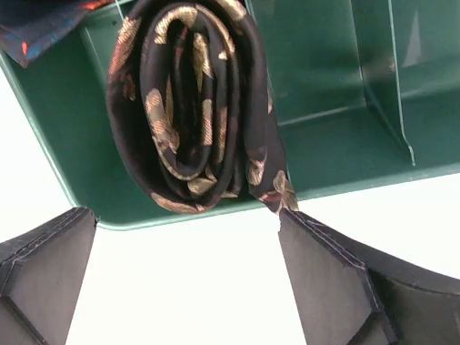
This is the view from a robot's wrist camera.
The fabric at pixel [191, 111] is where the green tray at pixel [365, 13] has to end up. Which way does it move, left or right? Left
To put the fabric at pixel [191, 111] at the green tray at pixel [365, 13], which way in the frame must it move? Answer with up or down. Up
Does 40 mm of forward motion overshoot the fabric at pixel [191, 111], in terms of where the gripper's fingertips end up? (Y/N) Y
